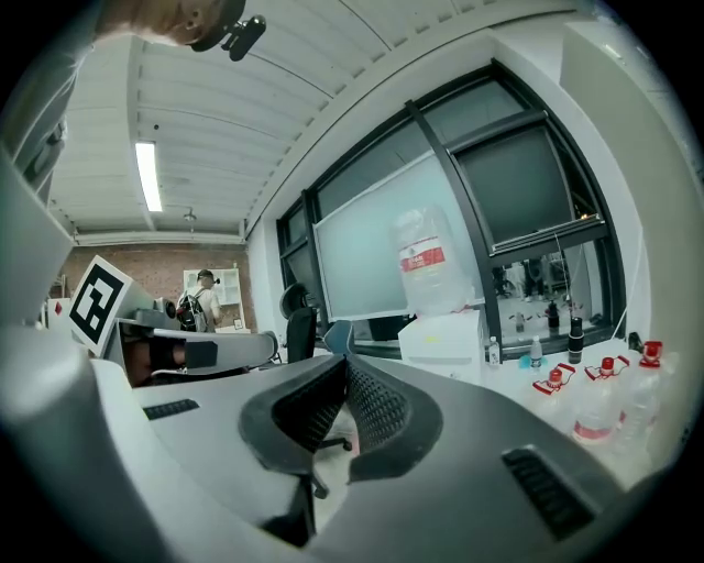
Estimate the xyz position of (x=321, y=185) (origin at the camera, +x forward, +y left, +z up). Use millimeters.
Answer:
(2060, 382, 1233)

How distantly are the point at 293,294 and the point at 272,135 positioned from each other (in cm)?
189.1

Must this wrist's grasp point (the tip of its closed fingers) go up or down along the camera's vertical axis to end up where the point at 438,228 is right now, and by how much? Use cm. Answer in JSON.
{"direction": "up", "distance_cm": 23.7}

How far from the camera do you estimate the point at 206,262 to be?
2.614 metres

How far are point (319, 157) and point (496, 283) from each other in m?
2.083

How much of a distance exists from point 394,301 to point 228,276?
3.014 m

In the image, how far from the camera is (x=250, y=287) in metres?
3.119

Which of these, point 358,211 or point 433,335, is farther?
point 358,211

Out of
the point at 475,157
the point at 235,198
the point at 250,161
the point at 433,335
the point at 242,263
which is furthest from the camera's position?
the point at 242,263

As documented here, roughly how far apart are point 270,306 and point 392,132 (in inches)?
112.73

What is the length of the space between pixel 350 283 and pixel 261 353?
1656 millimetres

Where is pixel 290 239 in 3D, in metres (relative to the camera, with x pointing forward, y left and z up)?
(2.757, 1.028, 0.649)

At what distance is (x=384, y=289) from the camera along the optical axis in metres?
1.509

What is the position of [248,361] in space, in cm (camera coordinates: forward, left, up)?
(11.4, 8.3, -6.9)

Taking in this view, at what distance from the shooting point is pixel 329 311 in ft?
6.622

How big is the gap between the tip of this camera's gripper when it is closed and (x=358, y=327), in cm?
182.7

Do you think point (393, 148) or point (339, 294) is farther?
point (339, 294)

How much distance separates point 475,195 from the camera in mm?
940

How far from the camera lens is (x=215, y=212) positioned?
2.398 metres

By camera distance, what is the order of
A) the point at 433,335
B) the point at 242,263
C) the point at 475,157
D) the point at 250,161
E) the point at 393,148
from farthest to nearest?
the point at 242,263, the point at 250,161, the point at 393,148, the point at 475,157, the point at 433,335

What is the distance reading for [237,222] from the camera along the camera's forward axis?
2.958 m

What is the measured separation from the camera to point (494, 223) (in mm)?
888

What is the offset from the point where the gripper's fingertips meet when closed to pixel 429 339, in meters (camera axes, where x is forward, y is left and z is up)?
(0.440, -0.295, -0.175)

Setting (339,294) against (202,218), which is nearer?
(339,294)

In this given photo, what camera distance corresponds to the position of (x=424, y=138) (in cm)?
114.8

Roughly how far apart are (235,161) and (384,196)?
189.3 cm

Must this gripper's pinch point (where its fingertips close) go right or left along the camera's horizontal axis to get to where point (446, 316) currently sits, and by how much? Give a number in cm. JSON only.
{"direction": "right", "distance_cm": 38.5}
